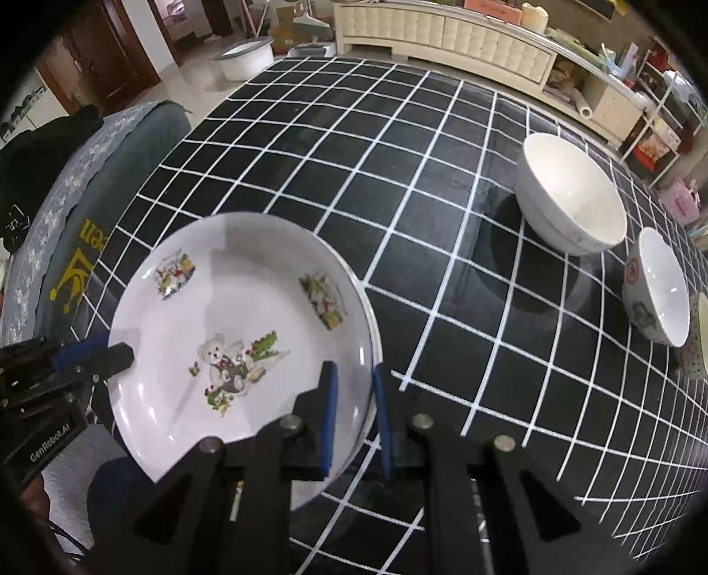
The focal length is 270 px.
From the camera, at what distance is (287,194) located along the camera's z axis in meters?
0.212

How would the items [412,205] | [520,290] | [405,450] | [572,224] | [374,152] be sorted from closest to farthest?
1. [405,450]
2. [572,224]
3. [520,290]
4. [412,205]
5. [374,152]

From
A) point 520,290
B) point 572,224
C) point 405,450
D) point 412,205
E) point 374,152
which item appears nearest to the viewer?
point 405,450

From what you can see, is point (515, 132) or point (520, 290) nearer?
point (520, 290)

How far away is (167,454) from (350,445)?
120 mm

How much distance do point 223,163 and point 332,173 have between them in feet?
0.403

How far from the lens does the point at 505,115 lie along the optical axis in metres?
0.243

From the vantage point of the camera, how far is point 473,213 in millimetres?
197

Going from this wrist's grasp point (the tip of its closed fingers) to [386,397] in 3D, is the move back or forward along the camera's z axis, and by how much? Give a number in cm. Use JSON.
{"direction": "back", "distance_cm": 3.9}

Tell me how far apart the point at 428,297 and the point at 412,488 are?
0.424ft

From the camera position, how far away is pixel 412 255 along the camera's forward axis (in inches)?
7.42

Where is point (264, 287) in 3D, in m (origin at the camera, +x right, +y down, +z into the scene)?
(-0.054, -0.008, 0.154)

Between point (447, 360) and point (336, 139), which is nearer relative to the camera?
point (447, 360)

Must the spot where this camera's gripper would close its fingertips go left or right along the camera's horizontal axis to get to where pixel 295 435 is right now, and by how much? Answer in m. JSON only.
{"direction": "left", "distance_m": 0.018}

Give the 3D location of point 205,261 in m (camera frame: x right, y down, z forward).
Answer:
(-0.095, -0.025, 0.154)

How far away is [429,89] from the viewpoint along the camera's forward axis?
0.854ft

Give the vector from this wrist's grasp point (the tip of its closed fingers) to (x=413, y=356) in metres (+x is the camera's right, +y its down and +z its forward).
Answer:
(0.036, -0.001, 0.038)

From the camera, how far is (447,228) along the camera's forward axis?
0.194 m

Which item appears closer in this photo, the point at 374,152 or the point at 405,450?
the point at 405,450

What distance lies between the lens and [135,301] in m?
0.138

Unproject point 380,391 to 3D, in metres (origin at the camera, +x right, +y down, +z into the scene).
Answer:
(0.009, 0.033, 0.094)

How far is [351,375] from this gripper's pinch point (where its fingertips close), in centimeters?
0.9

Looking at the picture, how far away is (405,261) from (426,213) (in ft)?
0.152

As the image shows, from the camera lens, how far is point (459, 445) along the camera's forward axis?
2.53 inches

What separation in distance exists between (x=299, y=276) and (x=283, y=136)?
0.187 metres

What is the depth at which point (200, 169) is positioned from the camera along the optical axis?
9.24 inches

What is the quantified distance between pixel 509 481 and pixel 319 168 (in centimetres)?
24.6
